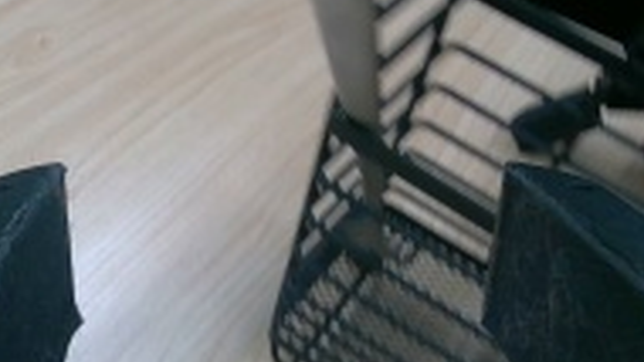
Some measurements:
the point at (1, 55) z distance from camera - 36 cm
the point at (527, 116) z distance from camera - 37 cm
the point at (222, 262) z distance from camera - 30 cm
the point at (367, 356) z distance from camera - 28 cm
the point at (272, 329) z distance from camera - 26 cm
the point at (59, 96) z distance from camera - 35 cm
